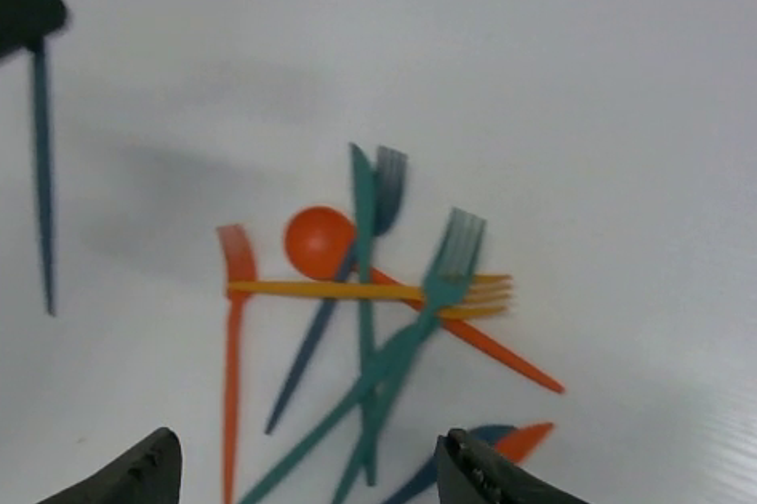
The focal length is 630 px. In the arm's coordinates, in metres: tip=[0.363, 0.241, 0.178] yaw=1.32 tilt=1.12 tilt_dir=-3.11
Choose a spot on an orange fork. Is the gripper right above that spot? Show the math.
Orange fork: at (239, 256)
Going straight down, the gripper lands at: (505, 458)
Offset right in the image ≈ -0.153 m
Offset up in the image ≈ 0.128 m
Image right, in the arm's axes = (cos(yaw), sin(yaw)) = (cos(1.32), sin(1.32)) = (0.248, 0.969)
Image up, in the arm's axes = (-sin(yaw), cos(yaw)) = (-0.969, 0.248)
Move = offset right × image right + offset up × image up = -0.153 × (0.248, 0.969) + 0.128 × (-0.969, 0.248) = (-0.162, -0.117) m
Target = tip + move = (0.363, 0.241) + (-0.162, -0.117) = (0.201, 0.124) m
Length of the move = √((-0.162)² + (-0.117)²) = 0.200 m
Lined up (within 0.02 m)? 0.200 ≥ 0.02, so no
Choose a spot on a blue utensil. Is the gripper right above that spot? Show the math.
Blue utensil: at (424, 477)
Going straight down, the gripper lands at: (505, 458)
Offset right in the image ≈ -0.042 m
Offset up in the image ≈ -0.009 m
Image right, in the arm's axes = (cos(yaw), sin(yaw)) = (cos(1.32), sin(1.32)) = (0.248, 0.969)
Image up, in the arm's axes = (-sin(yaw), cos(yaw)) = (-0.969, 0.248)
Move = offset right × image right + offset up × image up = -0.042 × (0.248, 0.969) + (-0.009) × (-0.969, 0.248) = (-0.002, -0.043) m
Target = tip + move = (0.363, 0.241) + (-0.002, -0.043) = (0.361, 0.198) m
Length of the move = √((-0.002)² + (-0.043)²) = 0.043 m
Lined up (within 0.02 m)? 0.043 ≥ 0.02, so no
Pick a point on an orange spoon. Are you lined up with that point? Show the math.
Orange spoon: at (317, 237)
Going straight down, the gripper lands at: (505, 458)
Offset right in the image ≈ -0.093 m
Offset up in the image ≈ 0.127 m
Image right, in the arm's axes = (cos(yaw), sin(yaw)) = (cos(1.32), sin(1.32)) = (0.248, 0.969)
Image up, in the arm's axes = (-sin(yaw), cos(yaw)) = (-0.969, 0.248)
Move = offset right × image right + offset up × image up = -0.093 × (0.248, 0.969) + 0.127 × (-0.969, 0.248) = (-0.146, -0.059) m
Target = tip + move = (0.363, 0.241) + (-0.146, -0.059) = (0.217, 0.182) m
Length of the move = √((-0.146)² + (-0.059)²) = 0.157 m
Lined up (within 0.02 m)? 0.157 ≥ 0.02, so no
